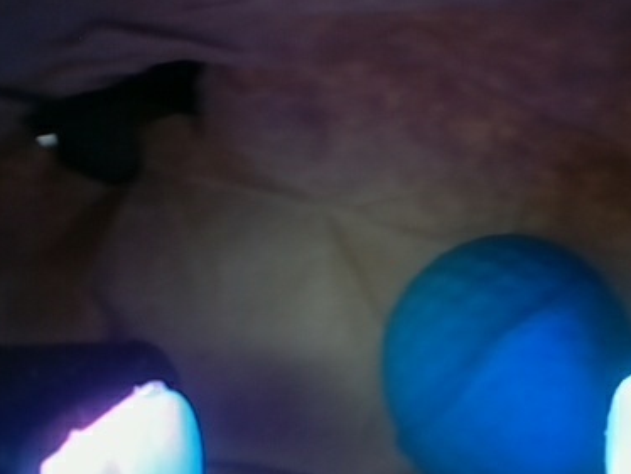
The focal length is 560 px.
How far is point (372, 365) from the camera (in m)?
0.106
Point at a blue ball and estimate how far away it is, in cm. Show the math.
Position in the image: (505, 368)
Endpoints: (383, 339), (608, 398)
Size in pixels = √((608 − 383)² + (398 − 339)²) = 233 px
Physical size ≈ 3.3 cm
Depth = focal length × physical size ÷ size in pixels = 560 × 3.3 ÷ 233 = 7.9 cm
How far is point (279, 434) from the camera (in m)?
0.102
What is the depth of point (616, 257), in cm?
10.9
